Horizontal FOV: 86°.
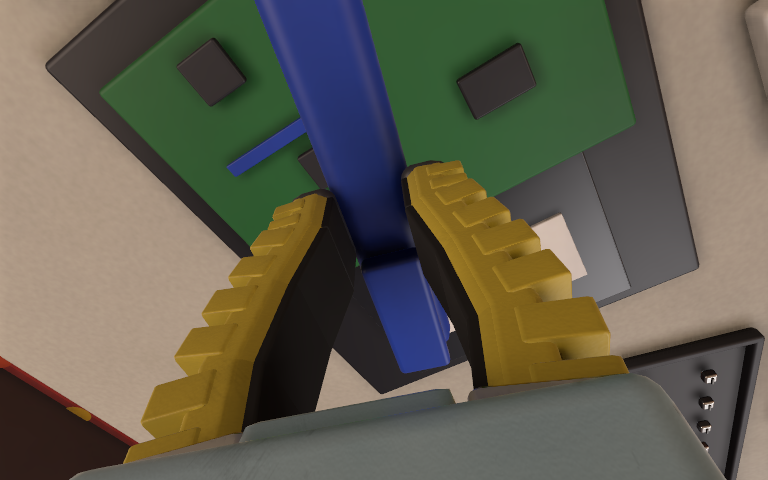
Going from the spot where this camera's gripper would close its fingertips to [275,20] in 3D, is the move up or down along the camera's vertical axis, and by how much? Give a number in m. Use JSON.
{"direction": "up", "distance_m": 0.051}

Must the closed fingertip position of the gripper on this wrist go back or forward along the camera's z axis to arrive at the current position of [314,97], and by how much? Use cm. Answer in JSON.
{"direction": "back", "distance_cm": 2.1}

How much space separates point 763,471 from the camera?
49.9 centimetres

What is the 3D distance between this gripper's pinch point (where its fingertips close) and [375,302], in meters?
0.033

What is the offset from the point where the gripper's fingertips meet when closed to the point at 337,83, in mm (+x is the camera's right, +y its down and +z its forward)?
(-11, -38, -23)

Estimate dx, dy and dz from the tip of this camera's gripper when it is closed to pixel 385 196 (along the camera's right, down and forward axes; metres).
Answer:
(0.003, -0.008, -0.003)

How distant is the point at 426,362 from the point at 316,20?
0.429 feet

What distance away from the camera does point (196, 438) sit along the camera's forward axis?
6.9 centimetres

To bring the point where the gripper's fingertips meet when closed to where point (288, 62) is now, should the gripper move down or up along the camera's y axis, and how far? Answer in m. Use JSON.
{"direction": "up", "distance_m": 0.042}

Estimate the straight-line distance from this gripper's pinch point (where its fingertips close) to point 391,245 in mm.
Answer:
13

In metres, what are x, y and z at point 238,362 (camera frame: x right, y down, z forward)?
(-0.029, 0.024, 0.082)

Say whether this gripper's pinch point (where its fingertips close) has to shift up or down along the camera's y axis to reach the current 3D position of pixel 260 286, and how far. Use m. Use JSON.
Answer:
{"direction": "down", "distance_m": 0.018}

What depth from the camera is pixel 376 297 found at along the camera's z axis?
0.152m

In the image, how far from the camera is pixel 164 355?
35.7 centimetres

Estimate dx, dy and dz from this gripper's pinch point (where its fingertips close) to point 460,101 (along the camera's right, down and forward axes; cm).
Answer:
(4.3, -6.8, 8.2)

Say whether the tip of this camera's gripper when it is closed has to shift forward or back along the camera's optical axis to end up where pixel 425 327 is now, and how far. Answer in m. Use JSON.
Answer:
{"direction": "forward", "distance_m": 0.021}

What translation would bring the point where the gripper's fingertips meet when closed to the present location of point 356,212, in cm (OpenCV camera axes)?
(-0.7, -0.3, 0.1)

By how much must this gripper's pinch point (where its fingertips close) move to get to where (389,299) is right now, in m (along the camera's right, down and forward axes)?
(0.004, 0.028, 0.012)

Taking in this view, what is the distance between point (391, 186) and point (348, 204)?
1.6 centimetres
